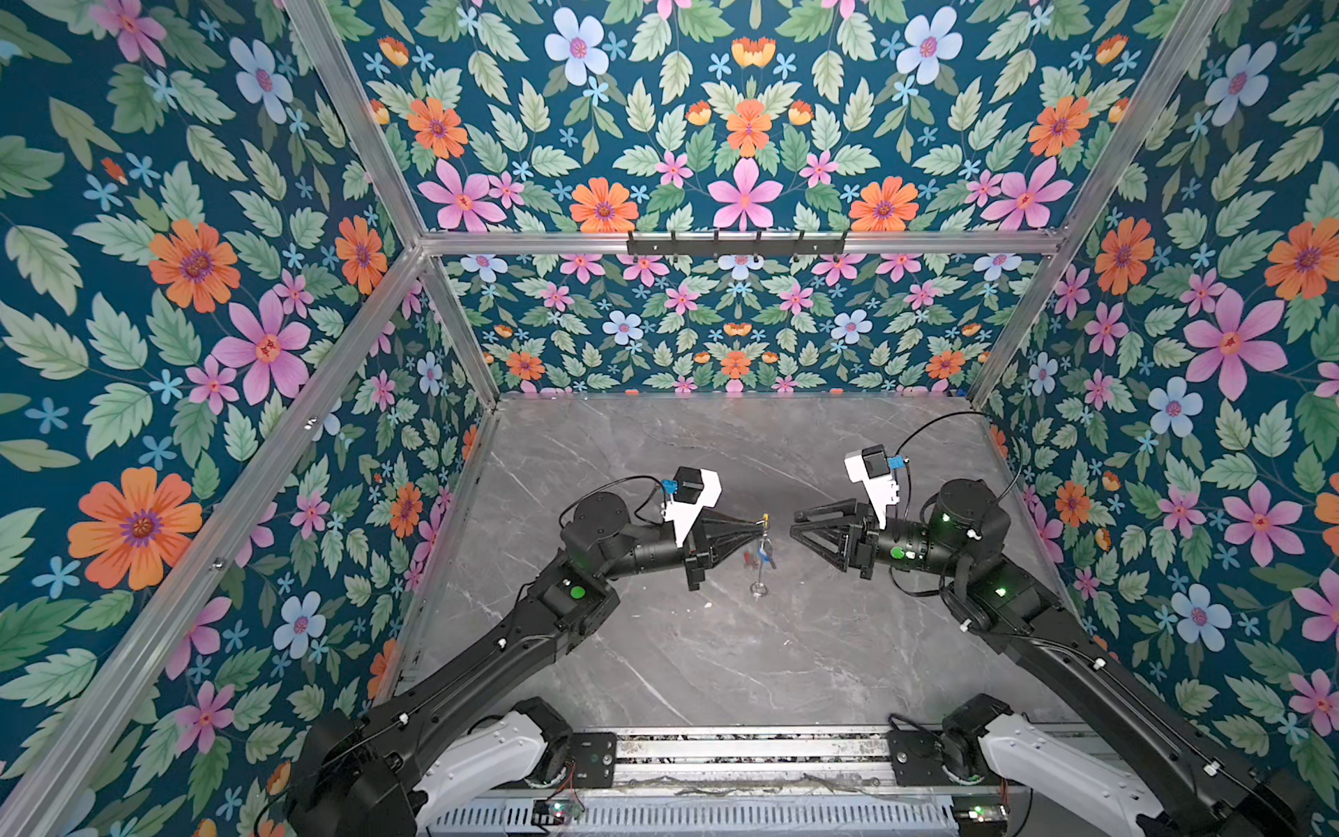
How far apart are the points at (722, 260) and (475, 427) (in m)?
0.705
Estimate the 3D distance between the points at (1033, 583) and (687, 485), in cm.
37.8
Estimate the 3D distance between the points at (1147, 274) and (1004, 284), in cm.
26.4
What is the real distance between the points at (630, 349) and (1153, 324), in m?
0.945
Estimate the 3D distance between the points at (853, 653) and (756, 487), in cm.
37.0
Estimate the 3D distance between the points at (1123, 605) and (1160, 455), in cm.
26.1
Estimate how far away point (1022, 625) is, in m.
0.505
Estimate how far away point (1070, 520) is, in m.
0.975
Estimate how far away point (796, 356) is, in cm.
118.6
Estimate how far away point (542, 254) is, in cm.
98.1
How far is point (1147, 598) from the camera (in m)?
0.807
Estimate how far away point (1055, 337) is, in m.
1.013
